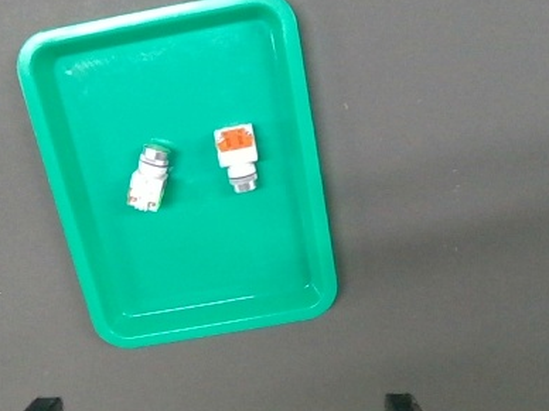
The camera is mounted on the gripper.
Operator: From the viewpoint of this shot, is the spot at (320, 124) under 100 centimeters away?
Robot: yes
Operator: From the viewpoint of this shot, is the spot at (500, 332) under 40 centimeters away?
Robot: no
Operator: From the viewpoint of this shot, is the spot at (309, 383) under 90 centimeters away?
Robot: yes
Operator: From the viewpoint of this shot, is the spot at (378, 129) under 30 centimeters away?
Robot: no
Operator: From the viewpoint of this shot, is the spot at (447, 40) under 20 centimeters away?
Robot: no
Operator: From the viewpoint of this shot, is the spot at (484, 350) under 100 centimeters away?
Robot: yes
